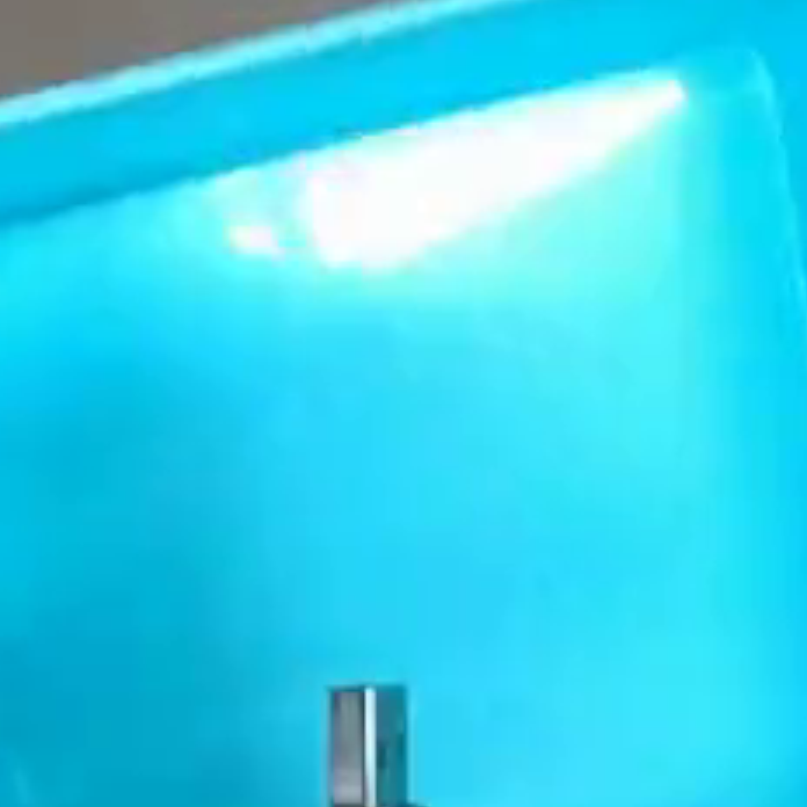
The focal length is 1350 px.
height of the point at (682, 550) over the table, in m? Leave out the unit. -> 0.000
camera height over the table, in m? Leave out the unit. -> 0.323
